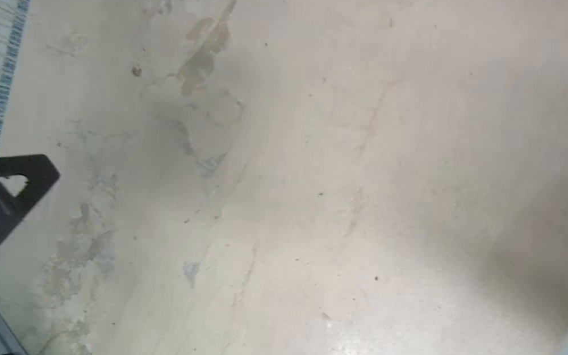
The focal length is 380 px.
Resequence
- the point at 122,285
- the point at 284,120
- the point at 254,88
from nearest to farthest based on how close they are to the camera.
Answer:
the point at 284,120 → the point at 254,88 → the point at 122,285

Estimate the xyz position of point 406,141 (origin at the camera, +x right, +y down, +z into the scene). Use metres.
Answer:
(0.064, -0.017, 0.194)

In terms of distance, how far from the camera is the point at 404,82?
0.656 ft

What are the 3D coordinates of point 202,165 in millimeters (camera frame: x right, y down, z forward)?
(-55, -6, 294)

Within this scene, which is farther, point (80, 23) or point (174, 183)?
point (80, 23)

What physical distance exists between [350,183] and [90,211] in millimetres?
271

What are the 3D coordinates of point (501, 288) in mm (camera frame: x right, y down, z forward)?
(96, 45, 151)

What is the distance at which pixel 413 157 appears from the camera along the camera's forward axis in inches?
7.47

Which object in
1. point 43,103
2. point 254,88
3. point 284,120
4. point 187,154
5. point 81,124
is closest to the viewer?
point 284,120

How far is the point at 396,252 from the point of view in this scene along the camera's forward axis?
187 mm

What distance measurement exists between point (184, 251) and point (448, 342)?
0.20 m

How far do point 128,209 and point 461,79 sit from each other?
0.28 meters

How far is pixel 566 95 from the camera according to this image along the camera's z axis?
0.15m

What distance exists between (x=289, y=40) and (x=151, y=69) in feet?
0.47

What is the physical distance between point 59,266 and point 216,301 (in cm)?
21.8

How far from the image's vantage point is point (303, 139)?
0.781 ft

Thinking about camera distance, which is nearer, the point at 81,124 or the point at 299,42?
the point at 299,42

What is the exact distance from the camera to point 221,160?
0.28 meters

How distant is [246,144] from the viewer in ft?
0.88

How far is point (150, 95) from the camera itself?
34.6 centimetres

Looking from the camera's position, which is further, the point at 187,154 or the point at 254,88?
the point at 187,154

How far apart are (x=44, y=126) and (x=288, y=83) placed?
32.7cm

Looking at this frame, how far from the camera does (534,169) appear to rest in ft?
0.49
